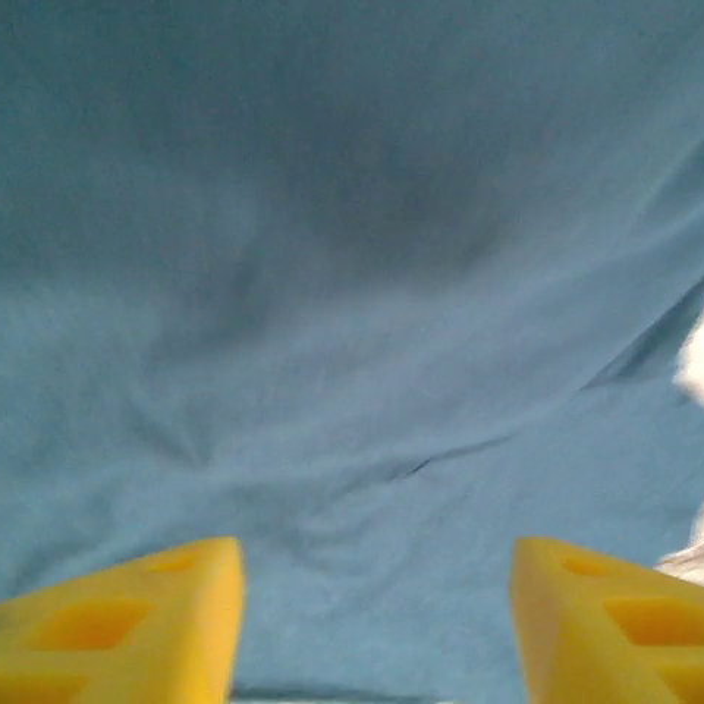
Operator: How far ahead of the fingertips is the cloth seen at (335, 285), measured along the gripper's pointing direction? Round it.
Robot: 0.08 m in the pointing direction.
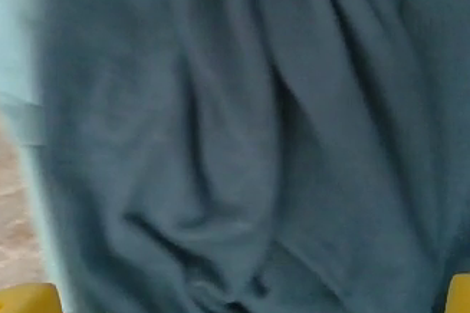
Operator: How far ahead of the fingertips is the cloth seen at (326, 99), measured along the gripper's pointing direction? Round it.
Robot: 0.07 m in the pointing direction.
